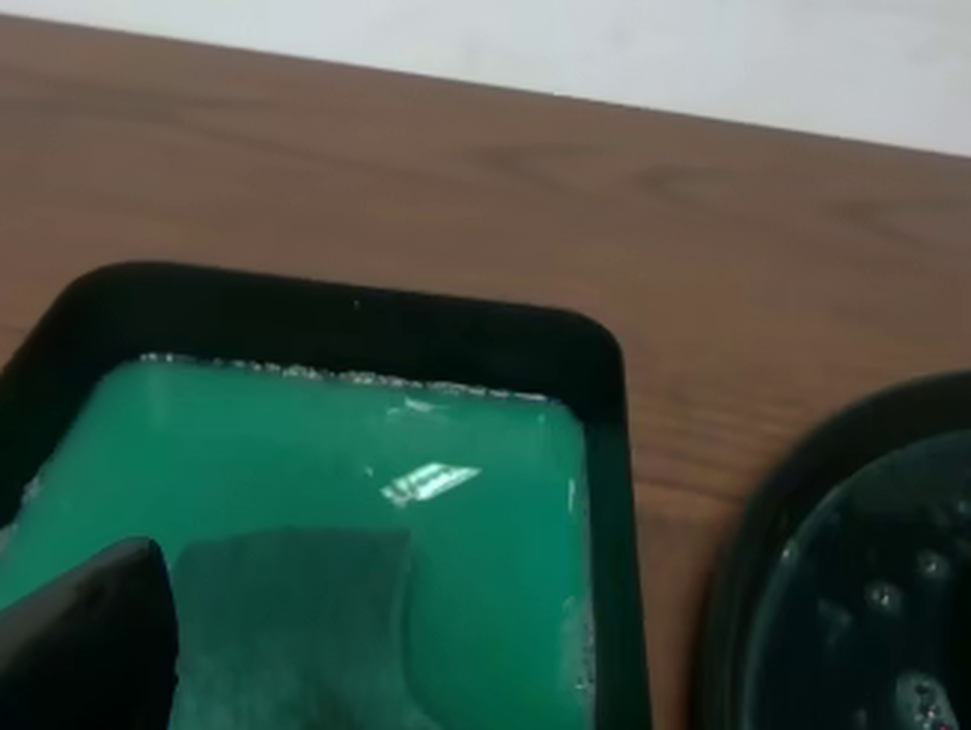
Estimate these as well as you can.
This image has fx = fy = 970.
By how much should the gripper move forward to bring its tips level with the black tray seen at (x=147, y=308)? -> The black tray seen at (x=147, y=308): 0.217 m.
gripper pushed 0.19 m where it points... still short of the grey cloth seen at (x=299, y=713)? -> no
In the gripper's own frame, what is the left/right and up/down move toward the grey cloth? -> You'd go 0.059 m to the left and 0.119 m down.
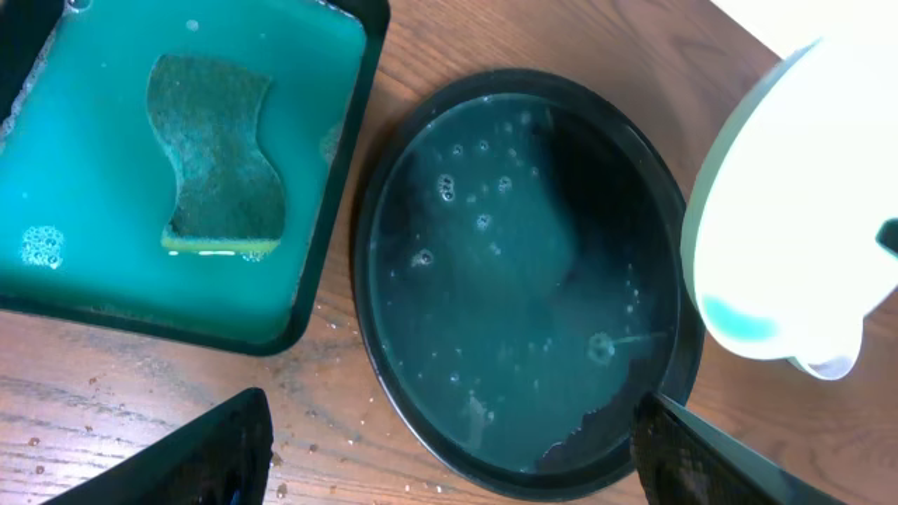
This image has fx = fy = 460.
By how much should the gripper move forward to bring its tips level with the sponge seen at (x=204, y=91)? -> The sponge: 0.218 m.
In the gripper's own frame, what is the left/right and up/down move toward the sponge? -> You'd go 0.151 m to the left and 0.040 m up.
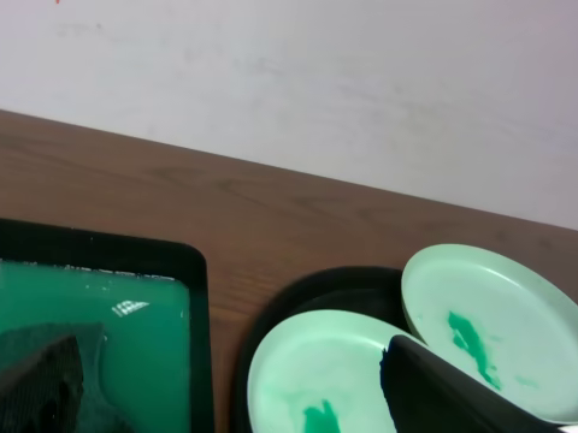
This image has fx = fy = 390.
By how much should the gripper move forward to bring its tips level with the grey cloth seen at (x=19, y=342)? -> The grey cloth: 0.105 m.
